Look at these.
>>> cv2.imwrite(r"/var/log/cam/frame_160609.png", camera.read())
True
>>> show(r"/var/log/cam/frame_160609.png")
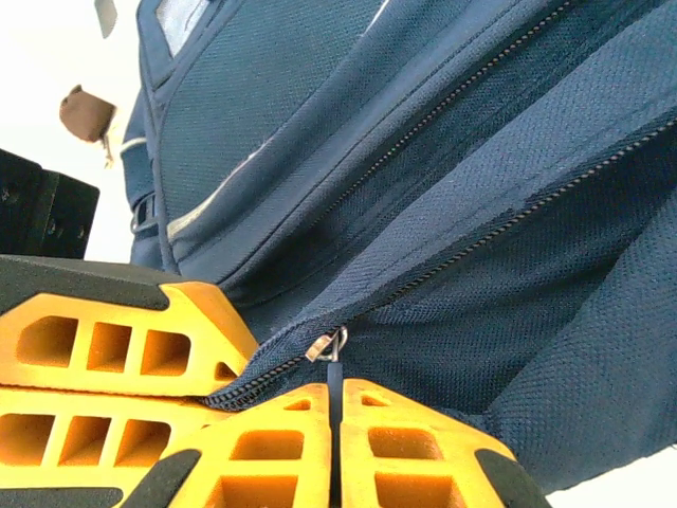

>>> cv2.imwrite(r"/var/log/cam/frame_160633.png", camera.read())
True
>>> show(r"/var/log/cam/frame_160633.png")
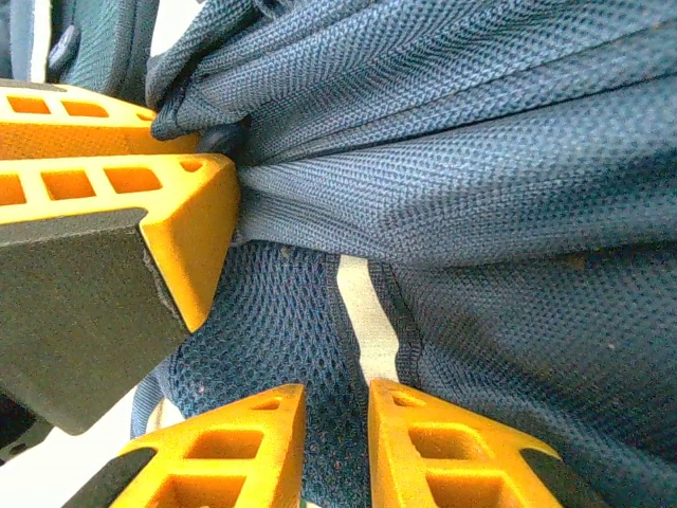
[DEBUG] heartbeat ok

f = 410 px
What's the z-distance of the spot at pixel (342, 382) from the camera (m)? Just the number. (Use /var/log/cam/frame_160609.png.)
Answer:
0.089
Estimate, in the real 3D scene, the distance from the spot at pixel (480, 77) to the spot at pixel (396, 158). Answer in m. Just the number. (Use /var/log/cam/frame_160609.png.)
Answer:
0.032
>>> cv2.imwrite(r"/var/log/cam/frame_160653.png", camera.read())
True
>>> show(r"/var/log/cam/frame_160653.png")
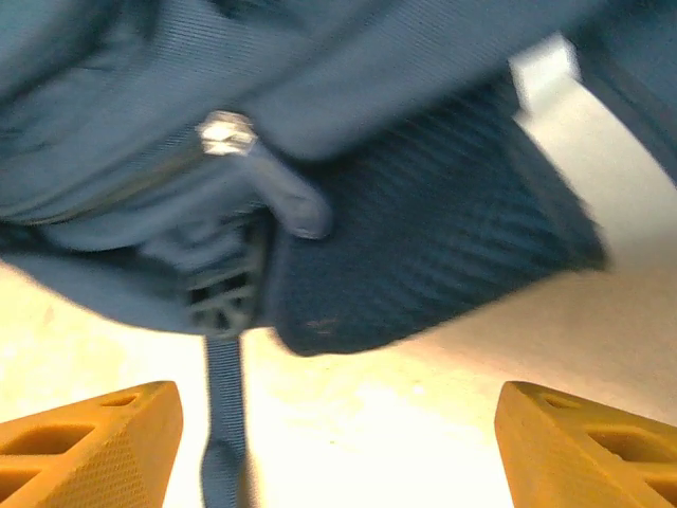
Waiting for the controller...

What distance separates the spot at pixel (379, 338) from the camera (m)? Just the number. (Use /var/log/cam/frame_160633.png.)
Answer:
0.092
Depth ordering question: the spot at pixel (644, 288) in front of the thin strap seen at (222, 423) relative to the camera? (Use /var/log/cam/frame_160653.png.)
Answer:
yes
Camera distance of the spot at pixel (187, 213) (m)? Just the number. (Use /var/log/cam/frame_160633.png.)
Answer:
0.081
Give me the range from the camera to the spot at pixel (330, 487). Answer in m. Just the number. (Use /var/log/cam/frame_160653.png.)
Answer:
0.146
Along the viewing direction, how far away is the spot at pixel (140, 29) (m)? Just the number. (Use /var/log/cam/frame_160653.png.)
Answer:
0.108
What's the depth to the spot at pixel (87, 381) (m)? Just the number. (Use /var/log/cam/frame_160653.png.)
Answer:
0.257
